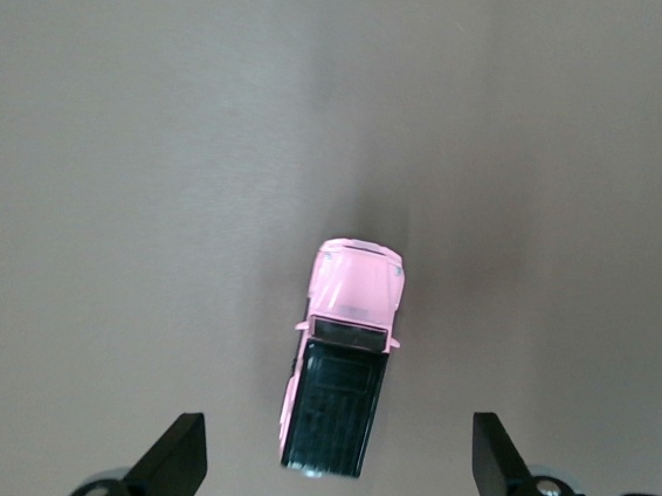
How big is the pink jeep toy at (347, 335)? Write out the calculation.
Physical size ≈ 12.3 cm
Edge pixels: (308, 474), (373, 244)
Apparent size = sqrt((373 - 308)^2 + (474 - 244)^2) = 239 px
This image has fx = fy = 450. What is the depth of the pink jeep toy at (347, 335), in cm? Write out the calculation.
Depth = focal length * physical size / apparent size = 450 * 12.3 / 239 = 23.2 cm
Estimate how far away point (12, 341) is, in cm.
25.8
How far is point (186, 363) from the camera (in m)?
0.269
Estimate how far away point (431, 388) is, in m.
0.286
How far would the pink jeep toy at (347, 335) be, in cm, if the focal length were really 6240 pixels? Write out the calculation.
Depth = focal length * physical size / apparent size = 6240 * 12.3 / 239 = 321.1 cm
